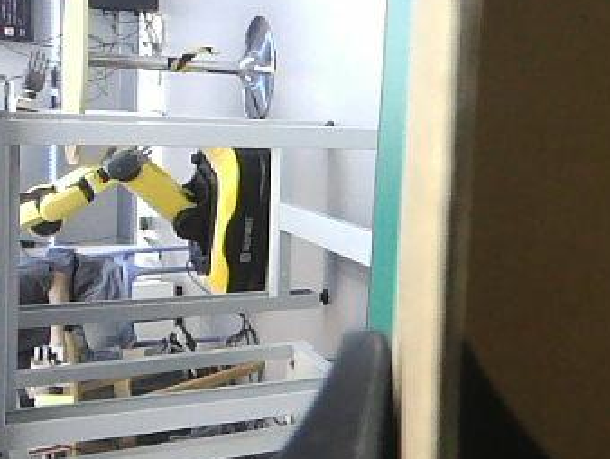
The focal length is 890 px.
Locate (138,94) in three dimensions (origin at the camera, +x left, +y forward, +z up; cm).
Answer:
(74.8, 409.4, 61.1)

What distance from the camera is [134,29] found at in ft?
13.881

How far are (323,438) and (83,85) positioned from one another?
117.08 inches

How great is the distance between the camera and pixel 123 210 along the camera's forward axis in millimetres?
4125

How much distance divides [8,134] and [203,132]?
376mm

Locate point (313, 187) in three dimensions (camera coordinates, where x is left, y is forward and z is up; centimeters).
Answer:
(-2.3, 250.1, 11.9)

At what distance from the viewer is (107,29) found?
13.854ft

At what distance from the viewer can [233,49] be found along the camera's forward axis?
10.711 feet

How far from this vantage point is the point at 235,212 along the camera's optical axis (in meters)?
2.744

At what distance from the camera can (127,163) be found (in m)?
2.744

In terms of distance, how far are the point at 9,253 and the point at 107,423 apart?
0.372 meters

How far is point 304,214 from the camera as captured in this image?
242.2cm

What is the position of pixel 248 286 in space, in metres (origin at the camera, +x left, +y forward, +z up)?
(0.174, 2.823, -0.175)

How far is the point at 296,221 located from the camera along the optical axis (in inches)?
96.92

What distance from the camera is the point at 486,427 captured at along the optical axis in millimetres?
90
